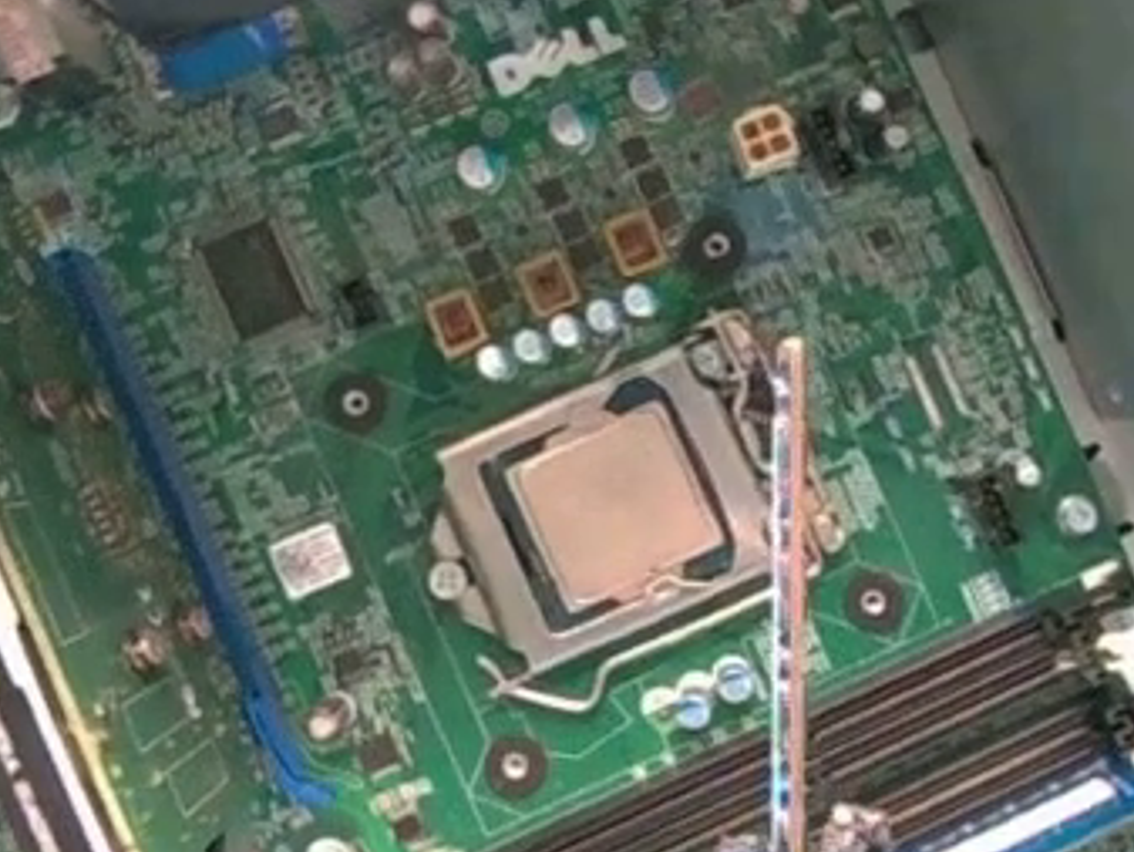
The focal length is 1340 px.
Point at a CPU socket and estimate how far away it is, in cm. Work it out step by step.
Location: (604, 510)
Opposite edges: (469, 570), (750, 457)
Size in the image = √((750 − 469)² + (570 − 457)²) = 303 px
Physical size ≈ 5.7 cm
Depth = focal length × physical size / size in the image = 1340 × 5.7 / 303 = 25.2 cm
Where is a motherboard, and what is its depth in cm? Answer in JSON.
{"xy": [223, 449], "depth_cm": 25.3}
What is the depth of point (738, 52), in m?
0.26
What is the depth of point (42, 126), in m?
0.25
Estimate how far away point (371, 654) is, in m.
0.25
